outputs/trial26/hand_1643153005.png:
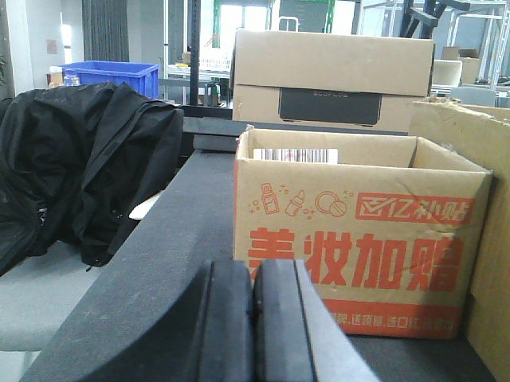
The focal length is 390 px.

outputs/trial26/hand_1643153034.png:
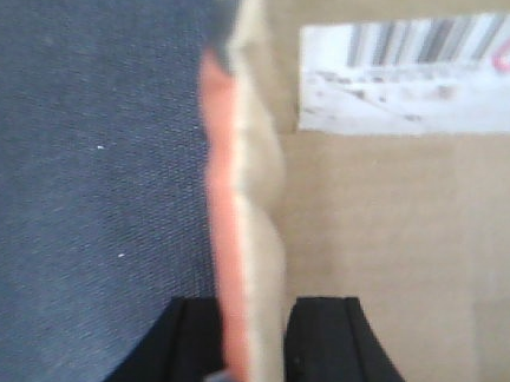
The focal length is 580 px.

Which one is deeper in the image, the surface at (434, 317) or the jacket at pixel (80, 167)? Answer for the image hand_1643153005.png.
the jacket at pixel (80, 167)
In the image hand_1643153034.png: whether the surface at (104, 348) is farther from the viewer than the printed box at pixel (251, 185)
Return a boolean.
true
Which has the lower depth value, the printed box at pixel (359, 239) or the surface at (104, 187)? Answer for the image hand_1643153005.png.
the printed box at pixel (359, 239)
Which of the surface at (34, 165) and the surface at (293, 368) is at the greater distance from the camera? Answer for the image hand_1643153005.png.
the surface at (34, 165)
